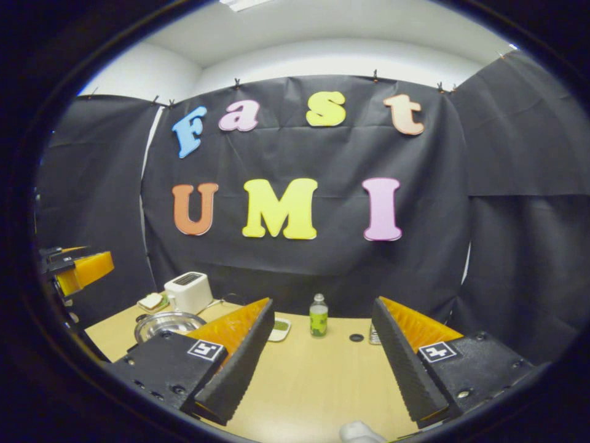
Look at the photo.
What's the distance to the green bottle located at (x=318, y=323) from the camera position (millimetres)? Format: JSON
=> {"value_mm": 575}
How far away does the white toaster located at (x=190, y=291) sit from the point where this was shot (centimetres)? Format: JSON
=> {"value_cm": 69.0}
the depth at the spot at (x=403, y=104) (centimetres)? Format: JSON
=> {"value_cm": 71.5}
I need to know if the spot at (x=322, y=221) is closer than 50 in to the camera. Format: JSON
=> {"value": true}
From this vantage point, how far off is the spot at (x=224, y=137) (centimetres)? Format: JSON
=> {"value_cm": 92.0}
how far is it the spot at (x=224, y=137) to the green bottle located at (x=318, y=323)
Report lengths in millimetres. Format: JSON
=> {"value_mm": 1056}
